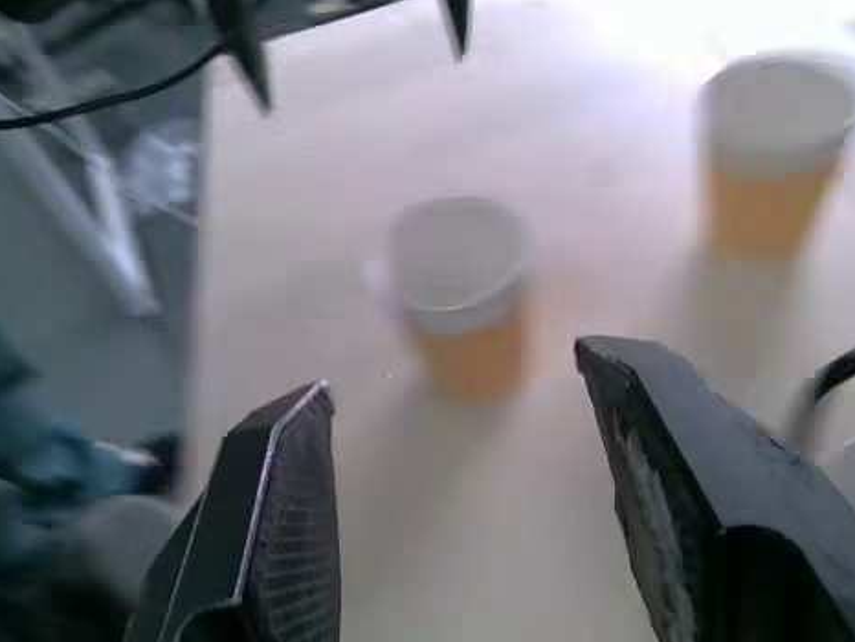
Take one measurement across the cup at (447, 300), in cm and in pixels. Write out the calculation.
Actual span ≈ 5.7 cm
Endpoints: (391, 300), (523, 300)
Span in the image = 523 − 391 = 132 px
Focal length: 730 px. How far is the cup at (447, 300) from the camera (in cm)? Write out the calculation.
Distance = focal length × actual span ÷ span in the image = 730 × 5.7 ÷ 132 = 31.5 cm
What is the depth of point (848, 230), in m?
0.375
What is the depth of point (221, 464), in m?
0.076
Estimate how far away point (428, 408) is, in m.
0.359
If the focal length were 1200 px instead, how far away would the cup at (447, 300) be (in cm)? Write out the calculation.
Distance = focal length × actual span ÷ span in the image = 1200 × 5.7 ÷ 132 = 51.8 cm
